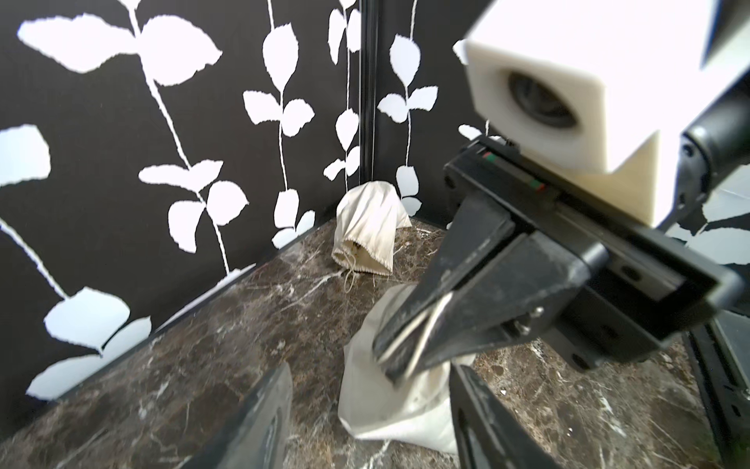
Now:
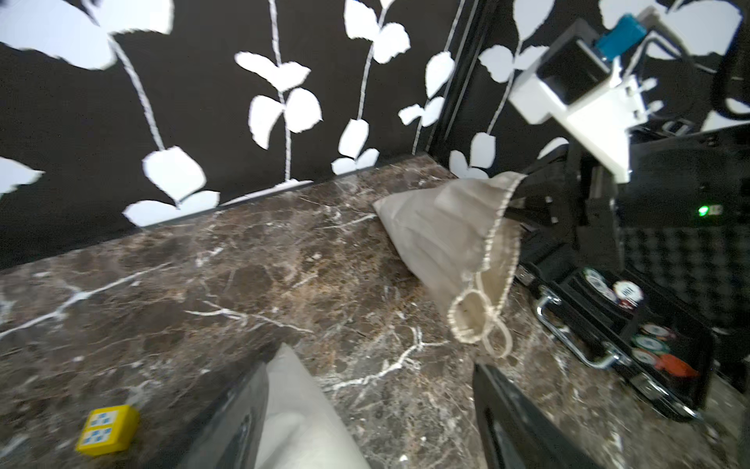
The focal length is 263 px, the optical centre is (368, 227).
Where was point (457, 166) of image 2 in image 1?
hidden
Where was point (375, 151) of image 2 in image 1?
[311, 212]
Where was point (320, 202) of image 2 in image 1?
[269, 284]
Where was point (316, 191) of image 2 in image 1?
[262, 274]
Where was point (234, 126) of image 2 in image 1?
[153, 242]
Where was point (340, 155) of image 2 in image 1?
[277, 229]
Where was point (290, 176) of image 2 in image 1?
[229, 269]
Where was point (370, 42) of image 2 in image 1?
[277, 122]
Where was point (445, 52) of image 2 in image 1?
[348, 109]
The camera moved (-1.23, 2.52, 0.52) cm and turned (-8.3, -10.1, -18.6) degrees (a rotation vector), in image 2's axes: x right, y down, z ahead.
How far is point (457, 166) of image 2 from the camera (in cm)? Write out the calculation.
Match in image 1: hidden, so can't triangulate
Estimated depth: about 80.2 cm
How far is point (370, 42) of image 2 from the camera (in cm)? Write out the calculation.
Match in image 1: (277, 122)
Lens distortion: small, but non-square pixels can throw off triangulation
Estimated depth: about 50.8 cm
